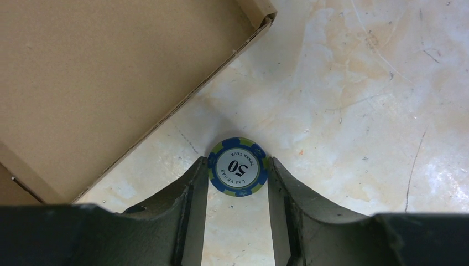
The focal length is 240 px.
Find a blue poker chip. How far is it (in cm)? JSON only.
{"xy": [238, 156], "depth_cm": 14.8}
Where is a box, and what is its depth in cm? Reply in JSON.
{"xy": [111, 60], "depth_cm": 14.1}
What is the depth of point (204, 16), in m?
0.131
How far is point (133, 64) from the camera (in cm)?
14.1
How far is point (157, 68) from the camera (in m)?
0.140
